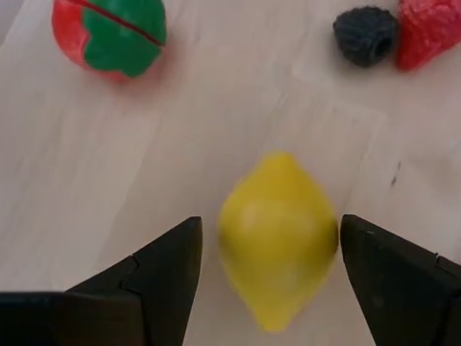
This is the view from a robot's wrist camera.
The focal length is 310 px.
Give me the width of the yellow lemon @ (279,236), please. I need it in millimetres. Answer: 46 millimetres
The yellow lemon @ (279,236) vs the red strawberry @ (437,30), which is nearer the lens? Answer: It looks like the yellow lemon is nearer.
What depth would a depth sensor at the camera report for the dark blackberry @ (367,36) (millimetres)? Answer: Somewhere near 128 millimetres.
